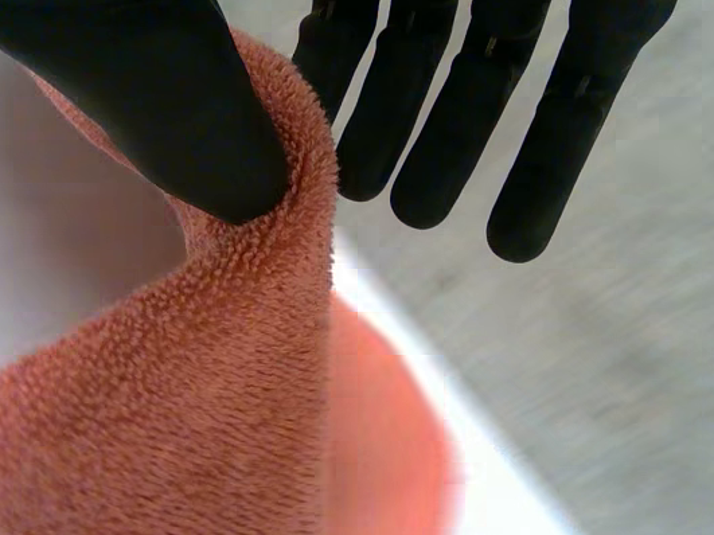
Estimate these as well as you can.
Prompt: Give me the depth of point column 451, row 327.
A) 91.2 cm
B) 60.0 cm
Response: B

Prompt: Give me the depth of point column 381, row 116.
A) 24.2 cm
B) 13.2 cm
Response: B

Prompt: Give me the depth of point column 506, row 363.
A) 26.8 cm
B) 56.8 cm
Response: B

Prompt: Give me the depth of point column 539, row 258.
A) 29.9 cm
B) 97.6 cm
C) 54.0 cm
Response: C

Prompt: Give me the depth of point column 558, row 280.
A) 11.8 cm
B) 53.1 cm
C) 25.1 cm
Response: B

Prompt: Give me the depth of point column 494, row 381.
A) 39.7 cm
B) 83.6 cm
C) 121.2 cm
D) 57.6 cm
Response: D

